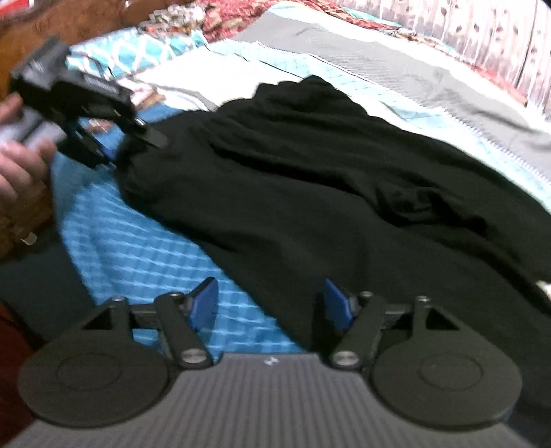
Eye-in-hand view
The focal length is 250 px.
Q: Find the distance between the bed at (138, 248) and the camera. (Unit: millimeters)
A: 194 mm
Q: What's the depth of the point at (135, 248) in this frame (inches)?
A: 7.6 in
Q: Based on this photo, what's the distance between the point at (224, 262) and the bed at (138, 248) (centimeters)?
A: 7.7 cm
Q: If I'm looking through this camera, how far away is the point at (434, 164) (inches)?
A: 11.3 in
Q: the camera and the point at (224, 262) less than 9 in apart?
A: Yes
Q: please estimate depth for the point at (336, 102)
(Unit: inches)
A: 13.7 in
